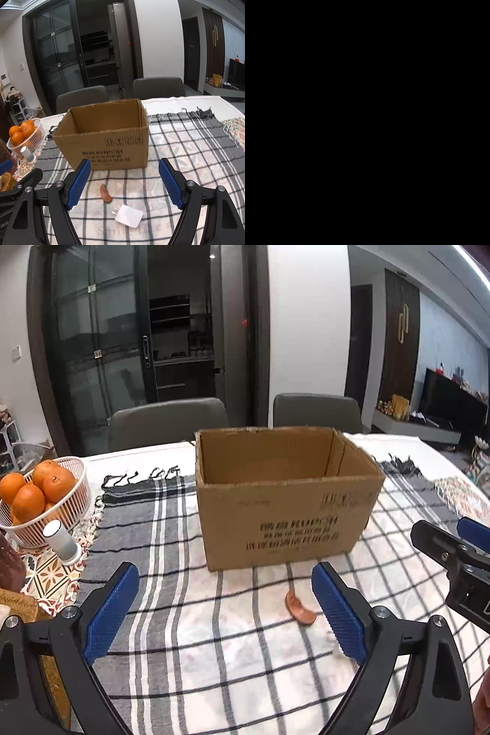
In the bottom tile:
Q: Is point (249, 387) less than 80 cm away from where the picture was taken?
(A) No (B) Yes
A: (A)
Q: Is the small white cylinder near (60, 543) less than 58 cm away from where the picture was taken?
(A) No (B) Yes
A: (B)
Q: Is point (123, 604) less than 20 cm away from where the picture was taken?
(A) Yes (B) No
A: (A)
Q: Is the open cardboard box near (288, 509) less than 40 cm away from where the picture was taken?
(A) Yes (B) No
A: (A)
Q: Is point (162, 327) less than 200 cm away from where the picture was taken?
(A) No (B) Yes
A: (A)
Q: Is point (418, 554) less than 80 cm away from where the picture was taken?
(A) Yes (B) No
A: (A)
